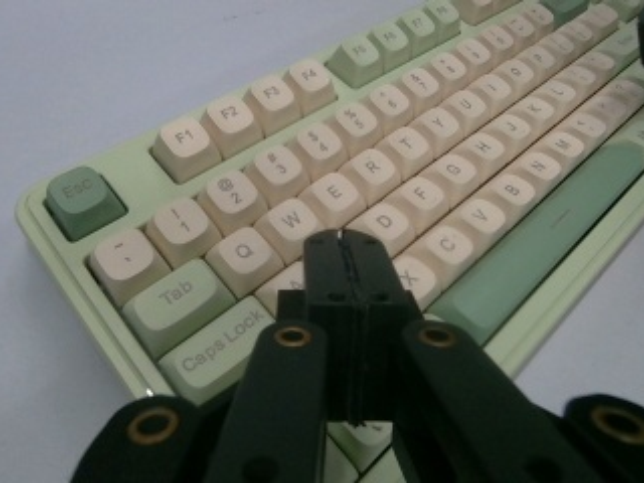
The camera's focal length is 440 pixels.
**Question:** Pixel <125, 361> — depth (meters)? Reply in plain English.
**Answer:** Seen from the camera, pixel <125, 361> lies at a depth of 0.114 m.

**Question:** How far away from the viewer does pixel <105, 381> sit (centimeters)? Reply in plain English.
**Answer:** Pixel <105, 381> appears at a camera distance of 13.4 cm.

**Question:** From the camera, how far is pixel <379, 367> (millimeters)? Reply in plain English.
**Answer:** Relative to the camera, pixel <379, 367> sits at a depth of 76 mm.

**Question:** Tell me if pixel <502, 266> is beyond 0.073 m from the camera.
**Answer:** yes

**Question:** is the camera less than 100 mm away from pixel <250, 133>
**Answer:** no

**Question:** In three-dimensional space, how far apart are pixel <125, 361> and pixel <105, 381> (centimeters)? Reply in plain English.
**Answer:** The distance of pixel <125, 361> from pixel <105, 381> is about 2.8 cm.

